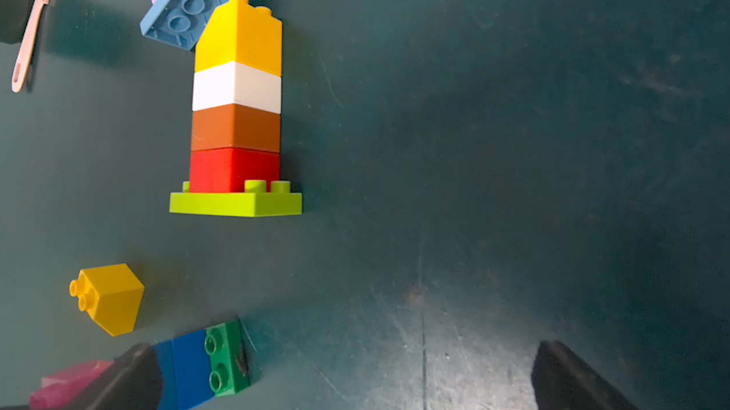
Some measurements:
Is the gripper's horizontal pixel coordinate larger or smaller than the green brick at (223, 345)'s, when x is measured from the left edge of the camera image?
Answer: larger
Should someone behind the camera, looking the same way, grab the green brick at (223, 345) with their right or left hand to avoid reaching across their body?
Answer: left
